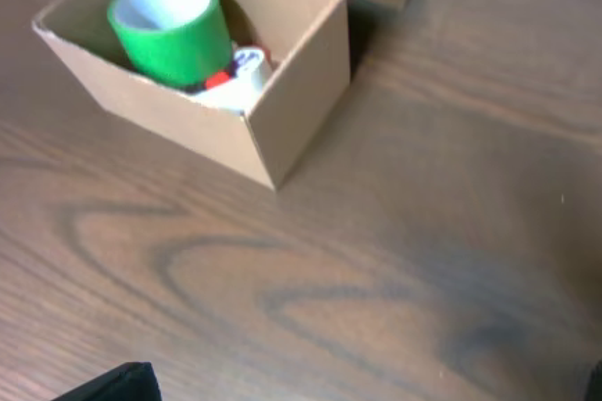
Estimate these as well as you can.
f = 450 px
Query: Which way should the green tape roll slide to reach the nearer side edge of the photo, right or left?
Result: left
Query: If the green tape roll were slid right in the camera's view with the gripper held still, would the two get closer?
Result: yes
